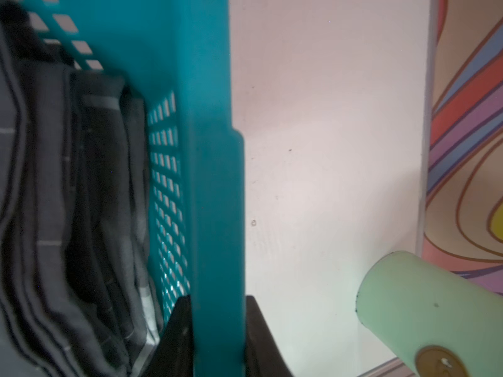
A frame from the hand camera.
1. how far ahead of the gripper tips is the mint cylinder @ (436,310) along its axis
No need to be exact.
6cm
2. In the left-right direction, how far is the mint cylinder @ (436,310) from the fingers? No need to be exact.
Right by 19cm
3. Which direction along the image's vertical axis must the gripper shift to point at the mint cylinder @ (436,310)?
Down
